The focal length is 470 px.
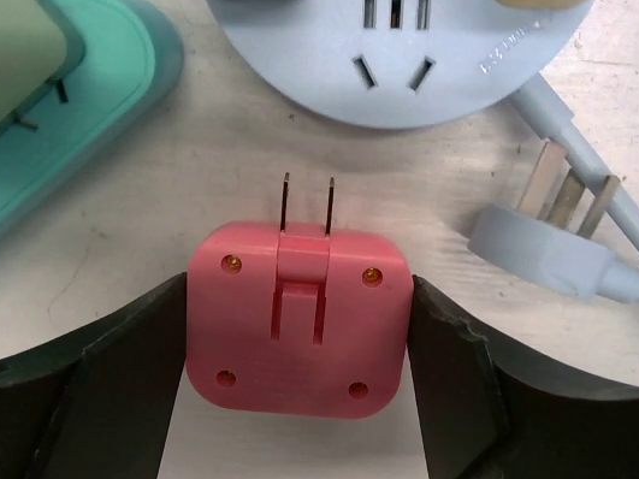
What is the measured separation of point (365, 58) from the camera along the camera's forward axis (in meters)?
0.113

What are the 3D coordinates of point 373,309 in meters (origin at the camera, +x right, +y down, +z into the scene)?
(0.015, 0.020, 0.133)

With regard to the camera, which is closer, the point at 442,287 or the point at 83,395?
the point at 83,395

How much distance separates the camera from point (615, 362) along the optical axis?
161mm

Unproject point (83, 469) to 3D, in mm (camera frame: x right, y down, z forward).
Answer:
(-41, 40, 82)

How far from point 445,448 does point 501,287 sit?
0.221 feet

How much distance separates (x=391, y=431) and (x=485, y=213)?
8.8 centimetres

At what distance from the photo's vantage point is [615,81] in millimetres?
139

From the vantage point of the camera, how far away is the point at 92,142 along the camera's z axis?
12.1 cm

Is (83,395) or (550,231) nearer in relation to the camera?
(83,395)

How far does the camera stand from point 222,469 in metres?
0.177

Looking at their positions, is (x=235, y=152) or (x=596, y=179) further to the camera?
(x=235, y=152)

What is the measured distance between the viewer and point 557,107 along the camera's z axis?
0.124 m

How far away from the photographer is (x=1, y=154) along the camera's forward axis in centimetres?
11.9

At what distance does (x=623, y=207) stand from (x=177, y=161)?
131mm

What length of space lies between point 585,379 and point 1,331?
0.591 ft

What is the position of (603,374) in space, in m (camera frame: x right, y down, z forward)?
(0.099, 0.047, 0.163)

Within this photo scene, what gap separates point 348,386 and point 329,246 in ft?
0.140

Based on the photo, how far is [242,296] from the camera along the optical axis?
0.132m

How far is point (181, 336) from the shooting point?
0.136m

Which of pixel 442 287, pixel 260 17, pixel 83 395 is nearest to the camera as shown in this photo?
pixel 83 395

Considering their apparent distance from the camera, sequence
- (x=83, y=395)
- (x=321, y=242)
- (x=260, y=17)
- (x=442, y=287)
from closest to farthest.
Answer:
(x=83, y=395)
(x=260, y=17)
(x=321, y=242)
(x=442, y=287)

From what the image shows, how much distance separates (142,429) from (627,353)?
0.156 metres
